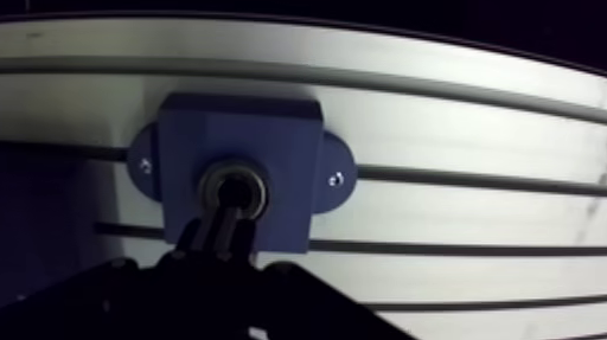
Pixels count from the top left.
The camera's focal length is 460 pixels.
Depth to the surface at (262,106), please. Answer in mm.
209 millimeters
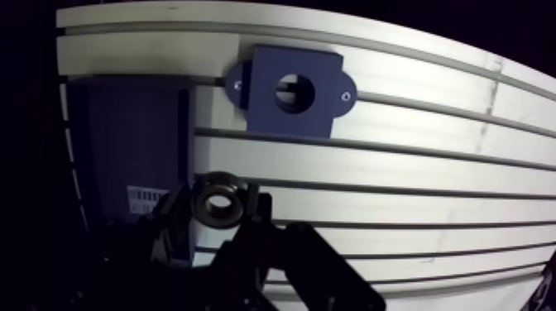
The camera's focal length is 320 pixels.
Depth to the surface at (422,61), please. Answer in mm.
273 millimeters
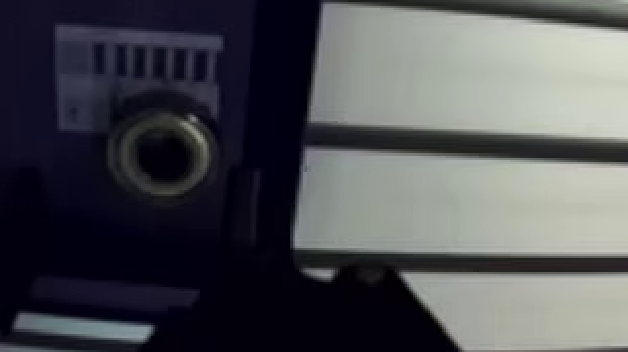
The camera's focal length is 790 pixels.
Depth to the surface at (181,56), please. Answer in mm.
228 millimeters
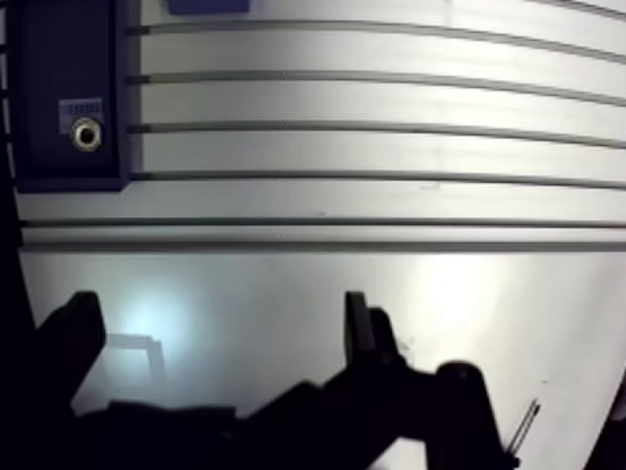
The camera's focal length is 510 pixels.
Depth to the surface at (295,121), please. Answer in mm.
490 millimeters
